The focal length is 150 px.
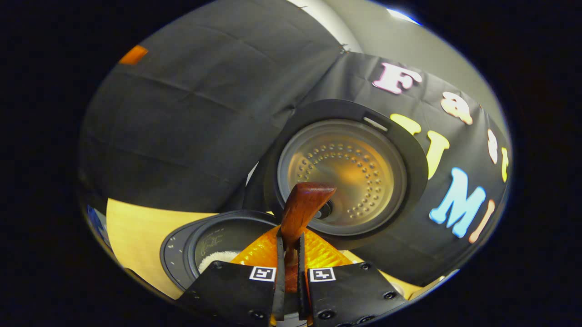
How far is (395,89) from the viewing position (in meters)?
0.60

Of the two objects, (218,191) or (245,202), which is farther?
(245,202)

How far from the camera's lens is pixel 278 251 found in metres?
0.09

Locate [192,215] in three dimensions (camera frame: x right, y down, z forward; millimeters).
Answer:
(-270, 155, 309)

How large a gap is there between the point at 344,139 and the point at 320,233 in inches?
6.46

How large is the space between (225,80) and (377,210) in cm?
77.3

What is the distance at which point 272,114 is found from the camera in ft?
2.63

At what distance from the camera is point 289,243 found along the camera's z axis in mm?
110

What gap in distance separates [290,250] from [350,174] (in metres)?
0.13

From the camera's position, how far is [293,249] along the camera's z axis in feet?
0.36

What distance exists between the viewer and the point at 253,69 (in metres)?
0.58

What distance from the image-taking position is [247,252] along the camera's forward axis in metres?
0.09

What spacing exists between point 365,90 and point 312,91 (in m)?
0.35

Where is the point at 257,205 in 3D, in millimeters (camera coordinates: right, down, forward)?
(-215, 290, 887)

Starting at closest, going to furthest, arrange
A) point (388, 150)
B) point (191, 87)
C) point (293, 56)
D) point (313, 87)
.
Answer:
1. point (388, 150)
2. point (191, 87)
3. point (293, 56)
4. point (313, 87)

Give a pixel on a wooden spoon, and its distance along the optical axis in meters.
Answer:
(302, 211), 0.097 meters

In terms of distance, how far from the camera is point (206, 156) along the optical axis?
658 mm

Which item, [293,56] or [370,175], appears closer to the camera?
[370,175]
